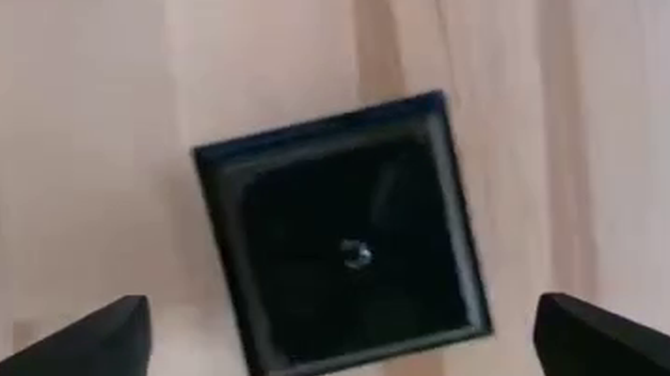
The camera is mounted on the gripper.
Going 2 centimeters along the direction the fingers point: short of the small square black plate near (345, 237) still? (yes/no)
Answer: yes
